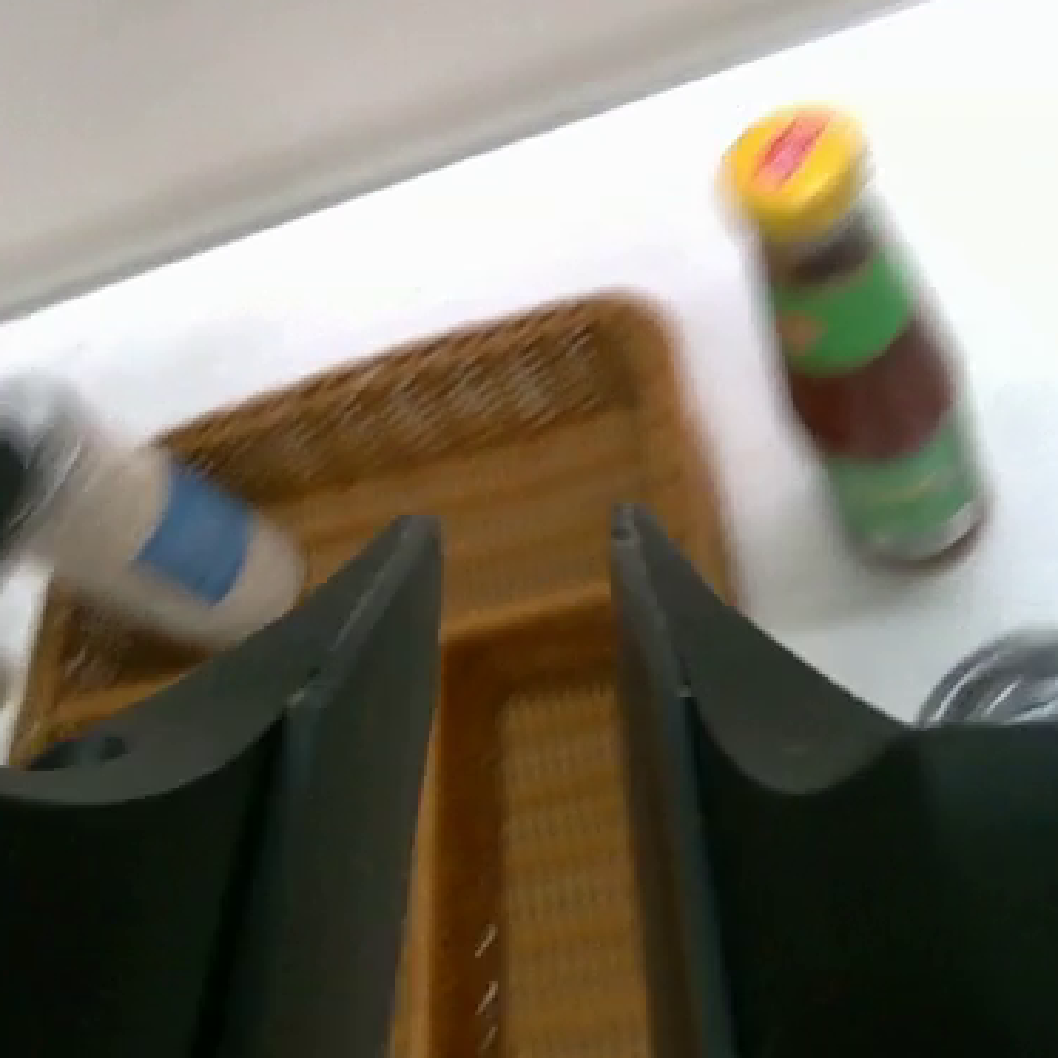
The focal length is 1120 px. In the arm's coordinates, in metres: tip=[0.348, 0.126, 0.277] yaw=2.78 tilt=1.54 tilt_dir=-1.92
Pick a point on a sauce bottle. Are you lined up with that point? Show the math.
Sauce bottle: at (874, 385)
Where the gripper would land if it went straight down: (906, 932)
Error right in the image ≈ 0.037 m (as if seen from straight overhead; perspective puts the point's pixel left of the landing spot)
Error up in the image ≈ 0.111 m
Image right, in the arm's axes = (cos(yaw), sin(yaw)) = (cos(2.78), sin(2.78)) = (-0.935, 0.354)
Image up, in the arm's axes = (-sin(yaw), cos(yaw)) = (-0.354, -0.935)
Move = error right × image right + error up × image up = 0.037 × (-0.935, 0.354) + 0.111 × (-0.354, -0.935) = (-0.074, -0.091) m
New position = tip + move = (0.348, 0.126) + (-0.074, -0.091) = (0.274, 0.035) m
Distance to move = √((-0.074)² + (-0.091)²) = 0.117 m
Lined up (within 0.02 m)? 0.117 ≥ 0.02, so no
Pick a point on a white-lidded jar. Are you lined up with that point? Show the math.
White-lidded jar: at (146, 536)
Where the gripper would land if it went straight down: (906, 932)
Error right in the image ≈ -0.230 m
Error up in the image ≈ 0.136 m
Image right, in the arm's axes = (cos(yaw), sin(yaw)) = (cos(2.78), sin(2.78)) = (-0.935, 0.354)
Image up, in the arm's axes = (-sin(yaw), cos(yaw)) = (-0.354, -0.935)
Move = error right × image right + error up × image up = -0.230 × (-0.935, 0.354) + 0.136 × (-0.354, -0.935) = (0.167, -0.209) m
New position = tip + move = (0.348, 0.126) + (0.167, -0.209) = (0.515, -0.083) m
Distance to move = √(0.167² + (-0.209)²) = 0.268 m
Lined up (within 0.02 m)? 0.268 ≥ 0.02, so no
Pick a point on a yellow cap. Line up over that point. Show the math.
Yellow cap: at (797, 166)
Where the gripper would land if it went straight down: (906, 932)
Error right in the image ≈ 0.037 m (as if seen from straight overhead; perspective puts the point's pixel left of the landing spot)
Error up in the image ≈ 0.125 m
Image right, in the arm's axes = (cos(yaw), sin(yaw)) = (cos(2.78), sin(2.78)) = (-0.935, 0.354)
Image up, in the arm's axes = (-sin(yaw), cos(yaw)) = (-0.354, -0.935)
Move = error right × image right + error up × image up = 0.037 × (-0.935, 0.354) + 0.125 × (-0.354, -0.935) = (-0.079, -0.104) m
New position = tip + move = (0.348, 0.126) + (-0.079, -0.104) = (0.269, 0.022) m
Distance to move = √((-0.079)² + (-0.104)²) = 0.131 m
Lined up already (within 0.02 m)? 0.131 ≥ 0.02, so no
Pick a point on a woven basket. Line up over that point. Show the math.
Woven basket: at (513, 428)
Where the gripper would land if it went straight down: (906, 932)
Error right in the image ≈ -0.121 m
Error up in the image ≈ 0.208 m
Image right, in the arm's axes = (cos(yaw), sin(yaw)) = (cos(2.78), sin(2.78)) = (-0.935, 0.354)
Image up, in the arm's axes = (-sin(yaw), cos(yaw)) = (-0.354, -0.935)
Move = error right × image right + error up × image up = -0.121 × (-0.935, 0.354) + 0.208 × (-0.354, -0.935) = (0.040, -0.237) m
New position = tip + move = (0.348, 0.126) + (0.040, -0.237) = (0.388, -0.111) m
Distance to move = √(0.040² + (-0.237)²) = 0.240 m
Lined up already (within 0.02 m)? 0.240 ≥ 0.02, so no
